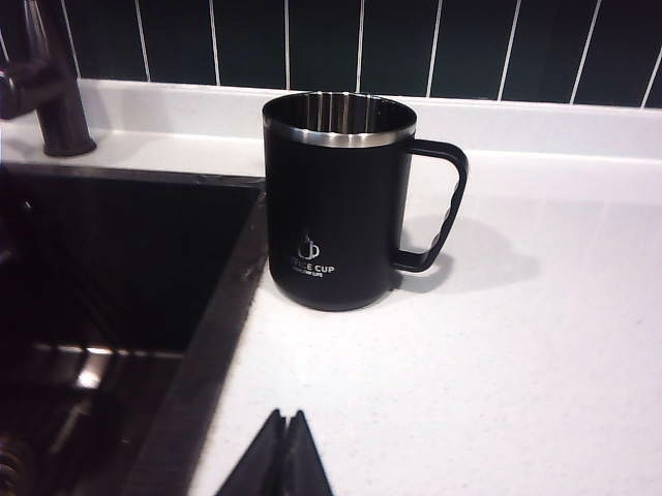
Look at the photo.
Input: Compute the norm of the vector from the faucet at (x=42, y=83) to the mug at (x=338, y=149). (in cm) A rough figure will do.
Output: 34 cm
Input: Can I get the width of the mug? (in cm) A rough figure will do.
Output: 11 cm
